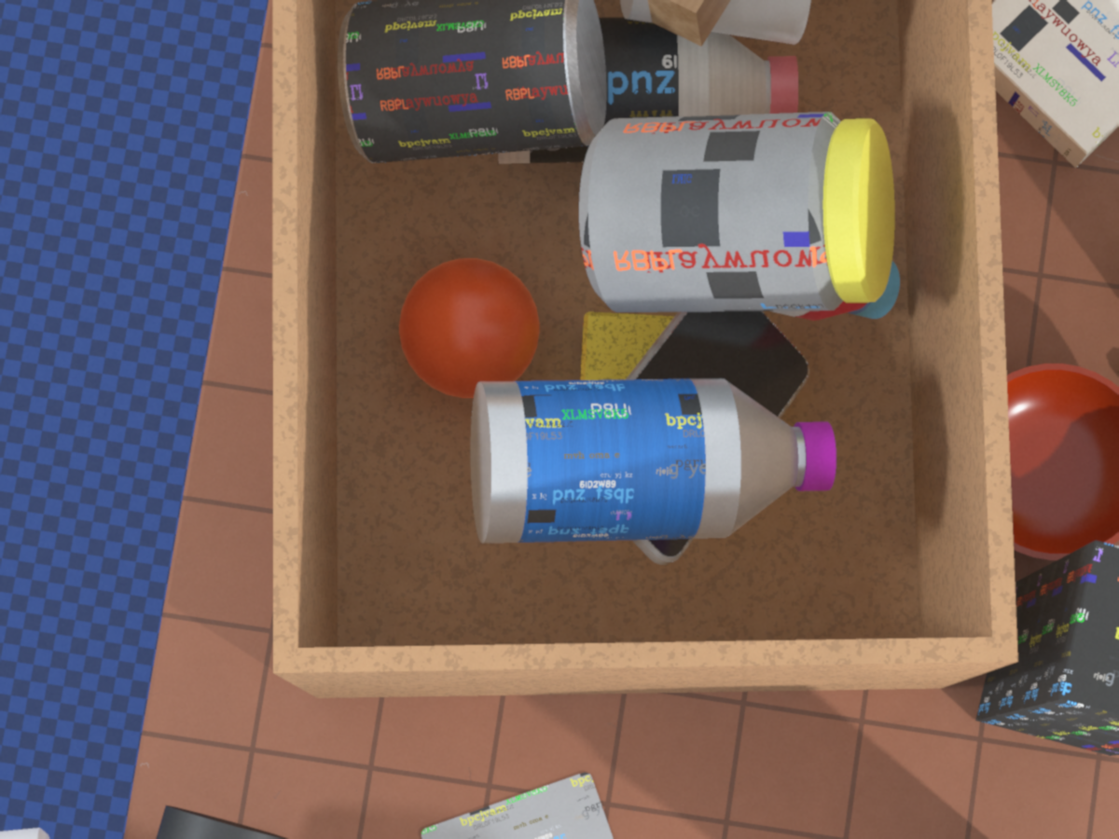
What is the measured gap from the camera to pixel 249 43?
90.76 inches

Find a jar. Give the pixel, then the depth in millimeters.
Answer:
[738, 213], 1158 millimeters

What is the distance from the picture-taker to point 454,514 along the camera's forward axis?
134.5cm

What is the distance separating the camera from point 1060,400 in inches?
53.12

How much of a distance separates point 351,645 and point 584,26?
0.319 meters

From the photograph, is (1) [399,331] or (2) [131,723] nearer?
(1) [399,331]

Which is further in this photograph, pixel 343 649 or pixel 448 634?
pixel 448 634

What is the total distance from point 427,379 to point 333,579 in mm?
104

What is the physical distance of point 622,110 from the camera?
130.9 cm

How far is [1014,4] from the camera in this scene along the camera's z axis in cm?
135.6

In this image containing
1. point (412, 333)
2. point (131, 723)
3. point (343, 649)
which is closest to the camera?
point (343, 649)

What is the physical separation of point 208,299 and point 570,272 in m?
0.957

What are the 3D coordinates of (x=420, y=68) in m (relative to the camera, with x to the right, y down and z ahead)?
(-0.062, -0.156, 1.237)

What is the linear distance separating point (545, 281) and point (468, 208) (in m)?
0.053

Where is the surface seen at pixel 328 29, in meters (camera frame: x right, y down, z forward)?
(-0.111, -0.188, 1.337)

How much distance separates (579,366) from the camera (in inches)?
53.39

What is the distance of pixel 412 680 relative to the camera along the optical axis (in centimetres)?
119.4

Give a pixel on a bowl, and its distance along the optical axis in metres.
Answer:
(1062, 459), 1.350 metres

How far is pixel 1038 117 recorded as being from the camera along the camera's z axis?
1361mm
